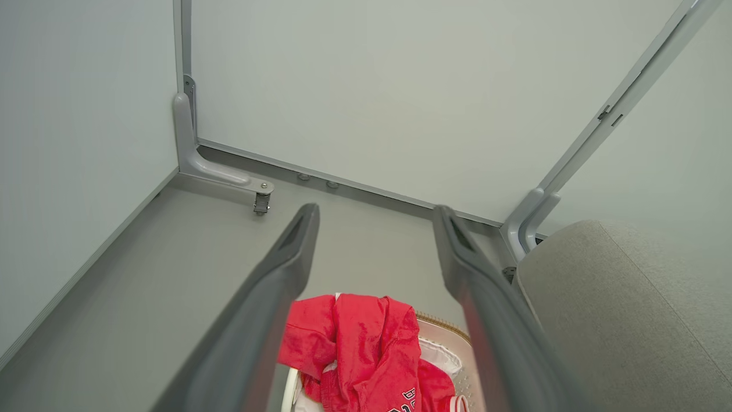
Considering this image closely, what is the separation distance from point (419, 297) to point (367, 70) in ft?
1.85

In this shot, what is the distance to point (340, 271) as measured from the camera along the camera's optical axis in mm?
690

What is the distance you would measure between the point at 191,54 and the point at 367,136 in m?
0.46

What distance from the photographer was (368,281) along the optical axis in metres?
0.69

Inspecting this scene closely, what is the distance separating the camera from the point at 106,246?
469 millimetres

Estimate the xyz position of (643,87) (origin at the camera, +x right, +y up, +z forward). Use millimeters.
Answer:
(681, 291, 656)

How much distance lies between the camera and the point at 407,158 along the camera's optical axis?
0.80 meters

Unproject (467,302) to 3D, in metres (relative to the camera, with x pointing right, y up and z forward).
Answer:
(0.029, -0.028, 0.079)

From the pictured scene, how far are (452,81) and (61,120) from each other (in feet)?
2.30

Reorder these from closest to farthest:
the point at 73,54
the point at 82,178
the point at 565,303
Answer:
the point at 73,54
the point at 82,178
the point at 565,303

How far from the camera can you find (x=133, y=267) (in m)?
0.54

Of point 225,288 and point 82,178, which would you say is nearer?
point 82,178

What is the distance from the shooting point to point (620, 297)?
45.5 centimetres

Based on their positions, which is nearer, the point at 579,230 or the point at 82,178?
the point at 82,178

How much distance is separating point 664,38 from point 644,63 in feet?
0.19

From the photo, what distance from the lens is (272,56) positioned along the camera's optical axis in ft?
2.14

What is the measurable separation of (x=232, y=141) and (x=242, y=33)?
273 mm

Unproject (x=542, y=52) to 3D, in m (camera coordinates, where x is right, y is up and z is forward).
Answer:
(0.397, 0.346, 0.625)

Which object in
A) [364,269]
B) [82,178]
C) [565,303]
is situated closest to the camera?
[82,178]

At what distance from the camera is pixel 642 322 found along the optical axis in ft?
1.36

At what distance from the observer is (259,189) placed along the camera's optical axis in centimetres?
72.1

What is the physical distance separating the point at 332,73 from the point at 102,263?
62.6 cm

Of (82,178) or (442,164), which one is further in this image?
(442,164)
